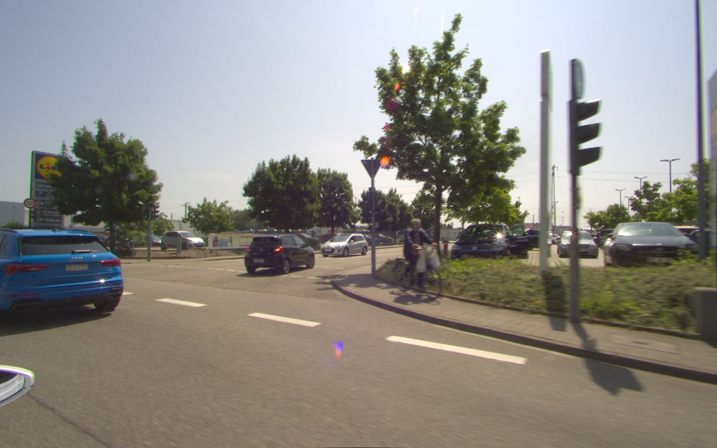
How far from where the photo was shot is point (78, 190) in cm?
2284

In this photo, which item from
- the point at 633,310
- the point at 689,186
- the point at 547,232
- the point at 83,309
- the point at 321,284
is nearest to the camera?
the point at 633,310

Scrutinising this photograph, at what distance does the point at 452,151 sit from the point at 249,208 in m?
22.3

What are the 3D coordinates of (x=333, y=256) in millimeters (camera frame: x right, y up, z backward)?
(-1731, -1669, -24862)

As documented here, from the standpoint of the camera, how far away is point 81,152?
23556 mm

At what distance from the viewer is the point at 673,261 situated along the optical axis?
8.71 m

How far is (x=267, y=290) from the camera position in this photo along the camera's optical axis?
9.69m

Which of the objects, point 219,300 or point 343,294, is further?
point 343,294

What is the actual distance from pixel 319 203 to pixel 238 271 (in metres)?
23.9

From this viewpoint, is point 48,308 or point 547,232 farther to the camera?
point 547,232

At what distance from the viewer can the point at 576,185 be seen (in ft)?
19.3

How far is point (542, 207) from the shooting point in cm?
837

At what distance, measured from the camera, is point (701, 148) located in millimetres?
8210

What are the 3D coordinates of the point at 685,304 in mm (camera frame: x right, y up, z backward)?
(4929, -1072, -5535)

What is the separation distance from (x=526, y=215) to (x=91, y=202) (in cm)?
5163

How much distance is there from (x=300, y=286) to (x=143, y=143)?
72.6ft

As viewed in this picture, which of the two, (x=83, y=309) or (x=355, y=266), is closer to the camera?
(x=83, y=309)

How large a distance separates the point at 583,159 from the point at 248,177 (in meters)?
29.9

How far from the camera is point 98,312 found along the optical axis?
693 centimetres

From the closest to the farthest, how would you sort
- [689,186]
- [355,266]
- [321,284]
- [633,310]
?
[633,310]
[321,284]
[355,266]
[689,186]

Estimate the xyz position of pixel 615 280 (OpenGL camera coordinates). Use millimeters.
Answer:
(5067, -935, -7240)

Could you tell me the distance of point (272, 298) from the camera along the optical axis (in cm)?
843

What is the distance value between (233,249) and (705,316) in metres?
27.6
